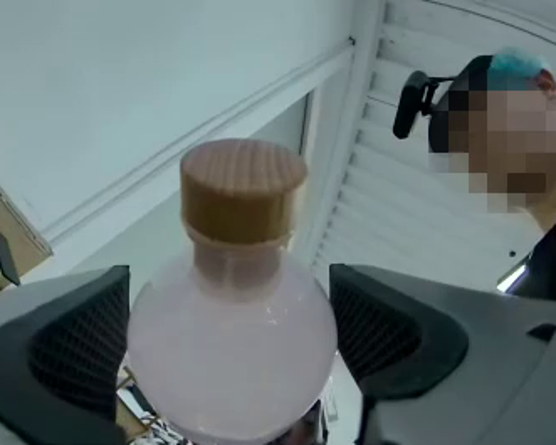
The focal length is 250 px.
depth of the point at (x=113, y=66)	33.9 cm
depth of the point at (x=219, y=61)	56.1 cm
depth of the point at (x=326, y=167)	216.5 cm
